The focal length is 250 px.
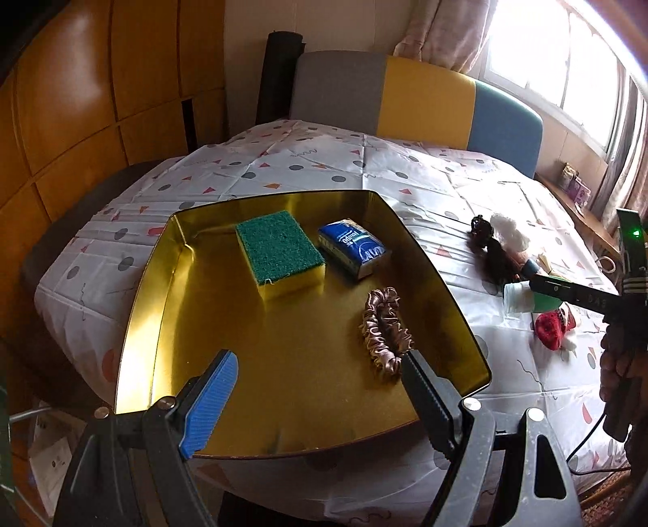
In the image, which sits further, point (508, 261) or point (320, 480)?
point (508, 261)

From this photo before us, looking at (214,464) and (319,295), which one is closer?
(214,464)

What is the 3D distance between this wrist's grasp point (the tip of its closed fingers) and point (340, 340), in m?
0.096

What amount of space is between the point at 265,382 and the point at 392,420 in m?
0.109

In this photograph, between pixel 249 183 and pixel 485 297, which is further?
pixel 249 183

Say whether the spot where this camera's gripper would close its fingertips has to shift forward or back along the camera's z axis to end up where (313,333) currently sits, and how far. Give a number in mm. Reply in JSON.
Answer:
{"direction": "forward", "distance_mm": 96}

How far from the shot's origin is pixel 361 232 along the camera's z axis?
28.3cm

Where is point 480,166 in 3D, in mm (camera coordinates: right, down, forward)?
(537, -383, 630)

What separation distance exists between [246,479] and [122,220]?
471mm

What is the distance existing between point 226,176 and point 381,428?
1.647ft

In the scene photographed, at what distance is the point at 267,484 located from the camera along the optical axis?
14.2 cm

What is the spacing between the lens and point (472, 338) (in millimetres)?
167

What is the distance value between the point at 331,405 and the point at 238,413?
0.247ft

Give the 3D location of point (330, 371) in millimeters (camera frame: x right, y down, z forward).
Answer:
(10, 75, 202)

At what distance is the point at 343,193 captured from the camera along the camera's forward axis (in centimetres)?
31.2

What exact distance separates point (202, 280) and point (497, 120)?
1.149 m

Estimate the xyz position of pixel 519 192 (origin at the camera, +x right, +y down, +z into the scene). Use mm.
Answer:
(580, -259, 508)

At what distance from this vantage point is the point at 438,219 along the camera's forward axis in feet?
1.256

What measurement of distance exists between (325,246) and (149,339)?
0.705 feet

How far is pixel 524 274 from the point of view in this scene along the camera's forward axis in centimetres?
29.1

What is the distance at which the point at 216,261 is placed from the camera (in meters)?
0.287

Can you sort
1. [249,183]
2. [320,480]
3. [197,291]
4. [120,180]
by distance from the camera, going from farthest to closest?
[120,180] > [249,183] > [197,291] > [320,480]

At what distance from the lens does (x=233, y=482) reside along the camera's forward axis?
14.3 centimetres

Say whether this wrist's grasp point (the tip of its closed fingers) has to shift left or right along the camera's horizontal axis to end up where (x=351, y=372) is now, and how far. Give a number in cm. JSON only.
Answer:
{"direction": "right", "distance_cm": 2.8}

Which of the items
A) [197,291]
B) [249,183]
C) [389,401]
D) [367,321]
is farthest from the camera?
[249,183]

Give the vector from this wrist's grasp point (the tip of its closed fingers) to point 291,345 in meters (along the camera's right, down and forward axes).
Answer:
(-0.024, 0.021, 0.087)

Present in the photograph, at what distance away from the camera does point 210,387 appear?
0.271 ft
